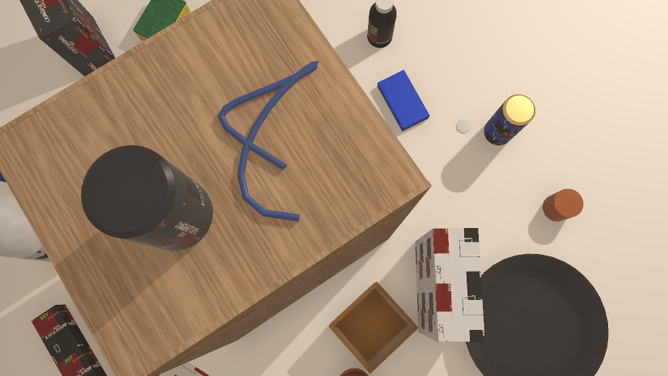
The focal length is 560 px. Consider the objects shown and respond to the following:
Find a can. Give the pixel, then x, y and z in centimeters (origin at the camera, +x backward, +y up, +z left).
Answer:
(145, 200), at (-38.4, -0.8, 13.0)

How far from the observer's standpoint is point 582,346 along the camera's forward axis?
95.2 cm

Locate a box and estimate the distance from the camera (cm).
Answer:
(403, 100), 102.8 cm

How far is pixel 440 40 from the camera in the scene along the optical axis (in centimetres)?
107.1

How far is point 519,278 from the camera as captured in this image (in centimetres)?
98.1

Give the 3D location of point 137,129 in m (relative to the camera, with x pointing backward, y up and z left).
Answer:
(-0.521, 0.054, 0.184)

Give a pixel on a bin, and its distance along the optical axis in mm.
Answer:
(373, 327), 971 mm

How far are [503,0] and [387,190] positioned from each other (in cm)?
74.0

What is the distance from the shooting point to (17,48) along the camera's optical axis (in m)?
1.084

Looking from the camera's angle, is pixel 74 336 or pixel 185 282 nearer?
pixel 185 282

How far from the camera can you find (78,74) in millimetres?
1071

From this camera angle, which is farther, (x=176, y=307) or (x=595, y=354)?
(x=595, y=354)

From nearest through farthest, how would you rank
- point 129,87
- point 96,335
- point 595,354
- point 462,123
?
point 96,335 → point 129,87 → point 595,354 → point 462,123

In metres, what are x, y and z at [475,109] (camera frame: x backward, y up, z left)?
(-1.044, 0.147, -0.266)

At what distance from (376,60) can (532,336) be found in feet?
1.885

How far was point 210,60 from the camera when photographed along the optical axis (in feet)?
1.748

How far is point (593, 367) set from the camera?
0.918m

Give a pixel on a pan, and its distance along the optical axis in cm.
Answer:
(539, 326), 96.5 cm

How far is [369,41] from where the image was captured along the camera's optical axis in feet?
3.497

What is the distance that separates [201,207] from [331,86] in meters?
0.168

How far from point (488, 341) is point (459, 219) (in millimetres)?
217
